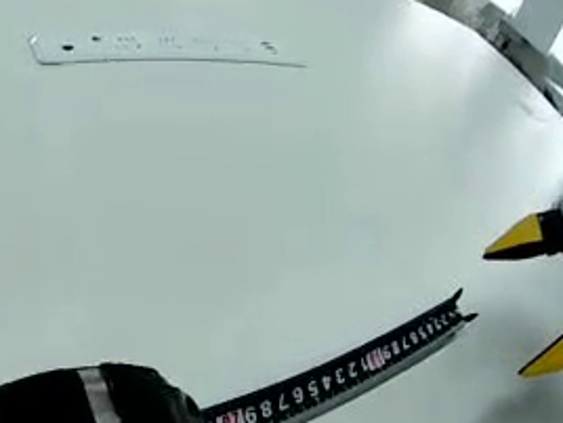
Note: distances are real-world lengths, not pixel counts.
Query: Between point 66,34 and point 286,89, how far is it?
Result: 21.5 cm
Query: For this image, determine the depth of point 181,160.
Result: 29.3 cm
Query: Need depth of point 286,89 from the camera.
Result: 43.3 cm
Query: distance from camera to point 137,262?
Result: 22.4 cm
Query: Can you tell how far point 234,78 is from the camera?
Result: 40.6 cm
